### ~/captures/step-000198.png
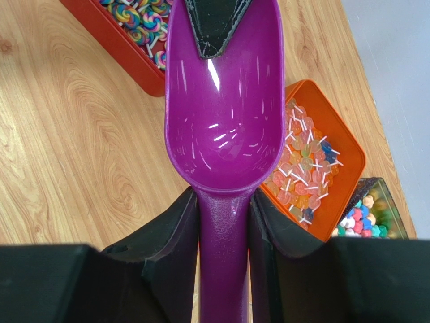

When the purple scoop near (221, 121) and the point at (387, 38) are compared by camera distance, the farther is the point at (387, 38).
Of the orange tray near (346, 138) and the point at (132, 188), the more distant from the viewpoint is the orange tray near (346, 138).
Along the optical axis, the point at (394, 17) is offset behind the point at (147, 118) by 6.2 in.
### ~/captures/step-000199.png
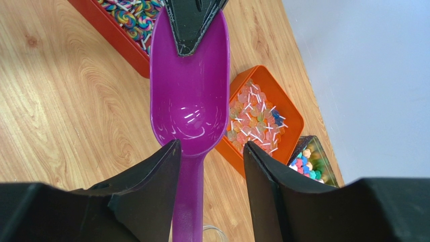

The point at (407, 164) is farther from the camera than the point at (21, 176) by 10.1 in.
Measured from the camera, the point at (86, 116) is 12.2 in away.
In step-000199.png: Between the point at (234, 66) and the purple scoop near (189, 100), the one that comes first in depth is the purple scoop near (189, 100).
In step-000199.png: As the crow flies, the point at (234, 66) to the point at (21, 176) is 15.8 in.
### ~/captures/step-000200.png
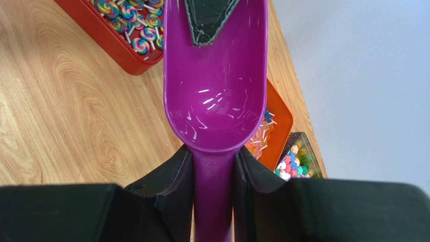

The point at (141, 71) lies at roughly 12.5 in from the camera.
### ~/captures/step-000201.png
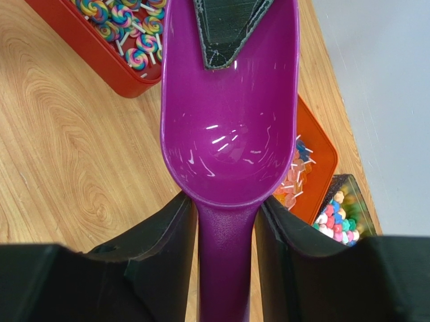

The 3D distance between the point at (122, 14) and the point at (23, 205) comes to 9.0 in.
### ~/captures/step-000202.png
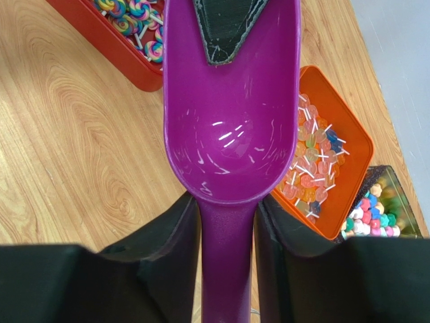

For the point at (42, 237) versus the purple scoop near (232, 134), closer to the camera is the purple scoop near (232, 134).
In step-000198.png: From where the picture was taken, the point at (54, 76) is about 12.3 in away.
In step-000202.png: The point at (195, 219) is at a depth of 4.5 in.
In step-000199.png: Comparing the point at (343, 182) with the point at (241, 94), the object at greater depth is the point at (343, 182).
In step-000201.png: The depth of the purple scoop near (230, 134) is 5.1 in.
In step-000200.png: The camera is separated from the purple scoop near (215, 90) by 5.0 in.
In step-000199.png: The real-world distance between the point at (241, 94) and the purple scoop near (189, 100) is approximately 12.1 in.
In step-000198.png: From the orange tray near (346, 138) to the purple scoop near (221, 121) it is 15.2 in.
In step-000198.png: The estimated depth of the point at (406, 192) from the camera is 24.2 in.
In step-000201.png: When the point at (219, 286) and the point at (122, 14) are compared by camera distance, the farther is the point at (122, 14).
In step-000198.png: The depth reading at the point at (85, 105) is 12.8 in.
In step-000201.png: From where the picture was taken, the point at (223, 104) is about 5.1 in away.
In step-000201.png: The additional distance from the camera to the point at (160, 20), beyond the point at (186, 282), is 9.8 in.
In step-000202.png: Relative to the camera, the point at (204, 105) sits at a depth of 5.1 in.
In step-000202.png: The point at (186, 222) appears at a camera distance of 3.9 in.
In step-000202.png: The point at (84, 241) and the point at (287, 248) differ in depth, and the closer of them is the point at (287, 248).
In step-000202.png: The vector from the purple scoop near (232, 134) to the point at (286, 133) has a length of 0.9 in.
